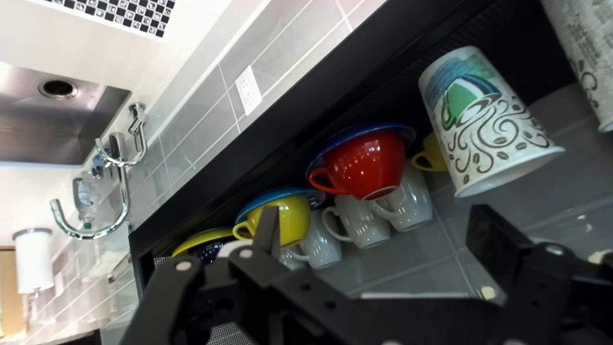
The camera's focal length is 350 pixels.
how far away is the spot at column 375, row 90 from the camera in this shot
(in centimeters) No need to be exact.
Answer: Around 32 centimetres
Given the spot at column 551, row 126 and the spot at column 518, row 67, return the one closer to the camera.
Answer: The spot at column 518, row 67
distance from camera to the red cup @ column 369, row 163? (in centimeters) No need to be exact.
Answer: Around 37 centimetres
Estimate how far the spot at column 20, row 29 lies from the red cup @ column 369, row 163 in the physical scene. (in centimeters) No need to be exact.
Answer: Around 89 centimetres
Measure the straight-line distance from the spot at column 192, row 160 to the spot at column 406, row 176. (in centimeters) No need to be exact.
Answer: Around 70 centimetres
